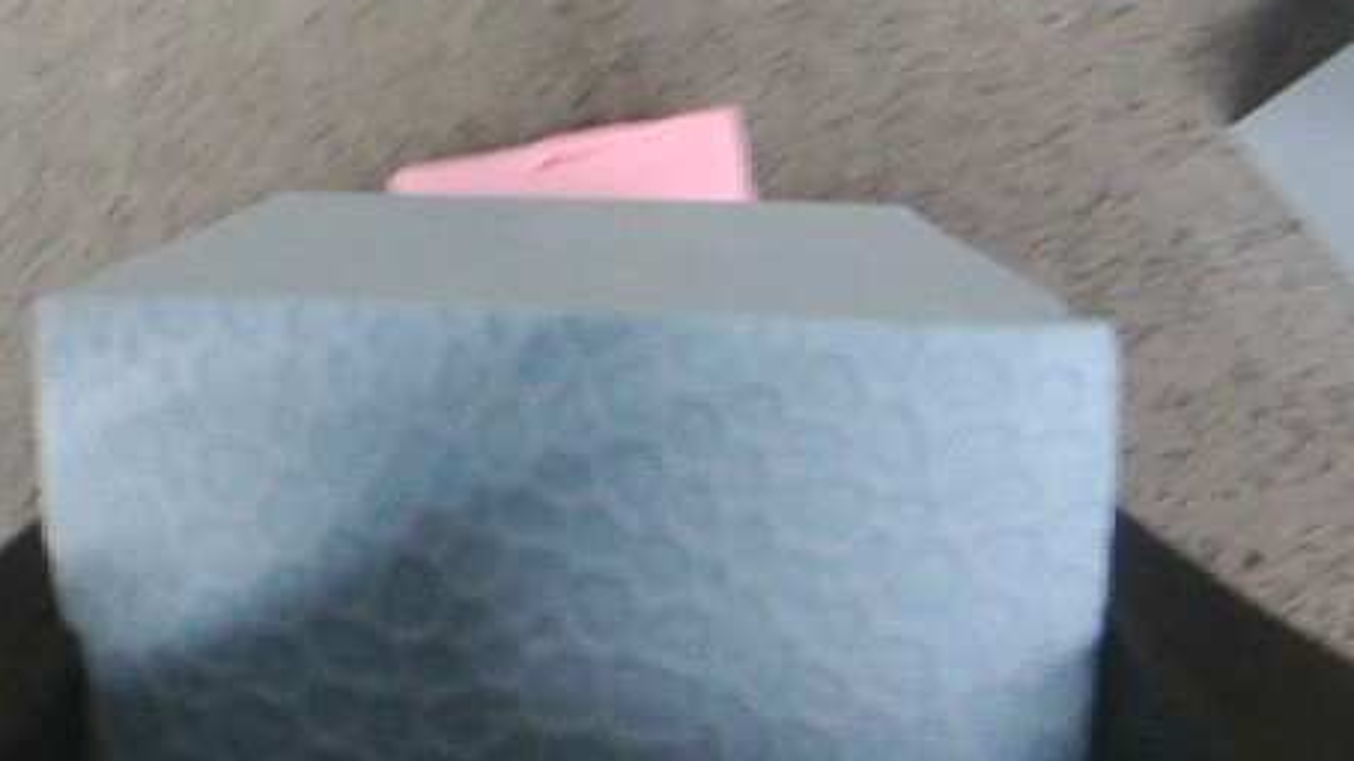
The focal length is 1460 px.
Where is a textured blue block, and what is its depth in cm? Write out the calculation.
Position in the image: (583, 610)
Edges: (58, 575), (1104, 575)
Span in the image = 1104 - 58 = 1046 px
Actual span ≈ 5.9 cm
Distance from the camera = focal length · actual span / span in the image = 1460 · 5.9 / 1046 = 8.2 cm
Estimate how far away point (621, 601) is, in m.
0.08
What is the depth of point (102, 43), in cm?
32.8
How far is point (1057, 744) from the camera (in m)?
0.08
